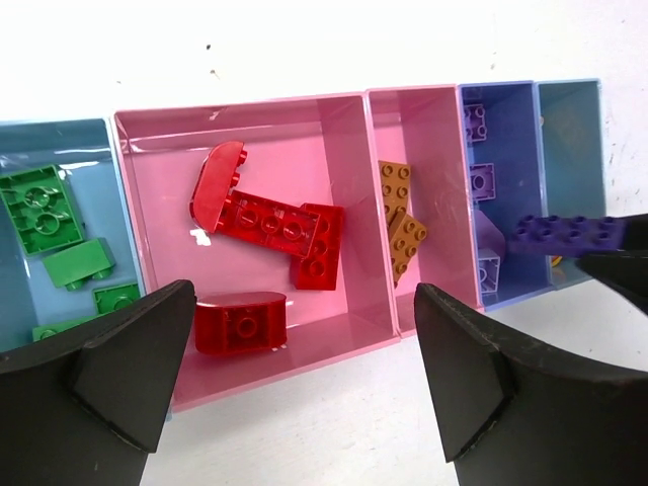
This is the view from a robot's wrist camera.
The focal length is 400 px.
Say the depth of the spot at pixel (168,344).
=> 12.8 cm.
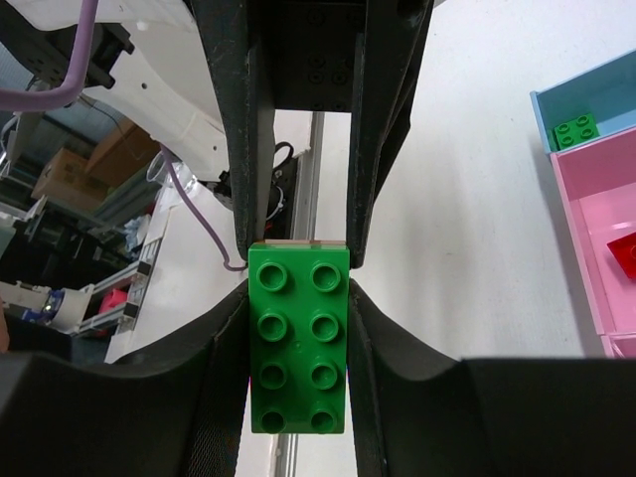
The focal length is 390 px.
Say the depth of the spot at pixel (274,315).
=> 12.0 cm.
